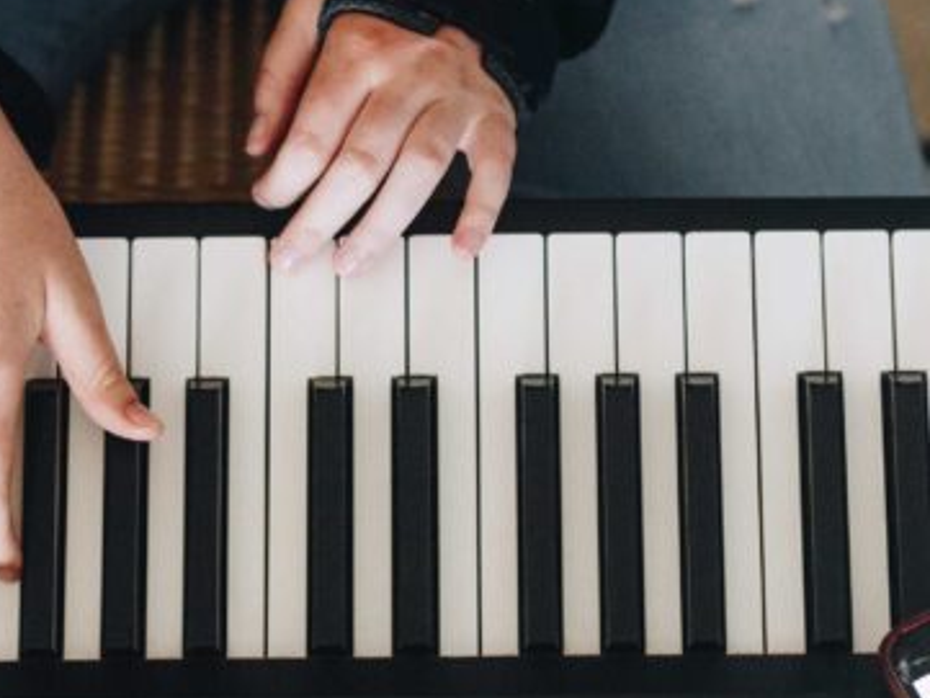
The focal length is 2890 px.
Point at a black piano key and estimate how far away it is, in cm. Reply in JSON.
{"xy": [416, 513], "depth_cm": 97.9}
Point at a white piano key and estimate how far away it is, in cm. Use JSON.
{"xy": [864, 410], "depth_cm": 98.7}
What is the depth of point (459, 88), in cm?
102.7
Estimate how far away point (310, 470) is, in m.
0.98
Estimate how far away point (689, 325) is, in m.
0.99
